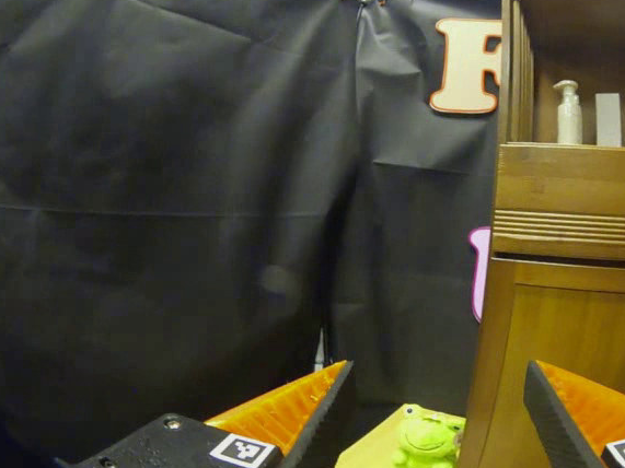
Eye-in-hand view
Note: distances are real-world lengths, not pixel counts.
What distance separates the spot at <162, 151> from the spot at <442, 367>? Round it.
0.80 m

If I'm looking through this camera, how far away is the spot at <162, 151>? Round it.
0.51 m

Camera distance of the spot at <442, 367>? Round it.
0.77 m

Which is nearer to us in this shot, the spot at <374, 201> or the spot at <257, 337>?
The spot at <257, 337>

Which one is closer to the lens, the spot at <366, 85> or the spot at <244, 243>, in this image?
The spot at <244, 243>

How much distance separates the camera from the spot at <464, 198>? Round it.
0.71 m

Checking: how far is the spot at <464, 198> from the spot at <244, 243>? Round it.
0.48 m

